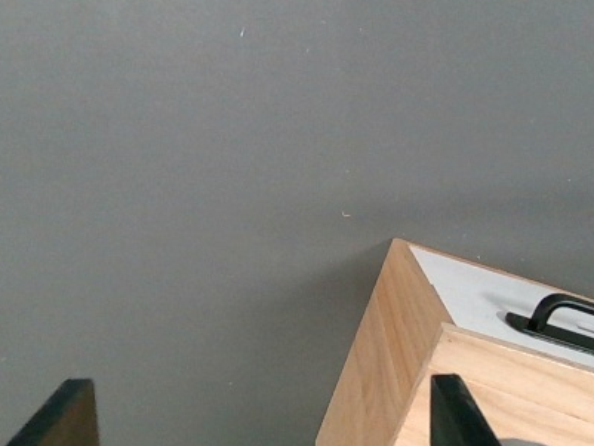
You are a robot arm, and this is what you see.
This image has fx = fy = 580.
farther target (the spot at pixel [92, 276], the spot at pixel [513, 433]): The spot at pixel [92, 276]
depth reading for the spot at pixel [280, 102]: 55.6 cm
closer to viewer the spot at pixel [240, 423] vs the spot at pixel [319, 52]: The spot at pixel [319, 52]
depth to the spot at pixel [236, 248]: 59.7 cm
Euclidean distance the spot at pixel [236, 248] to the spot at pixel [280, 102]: 15.6 cm
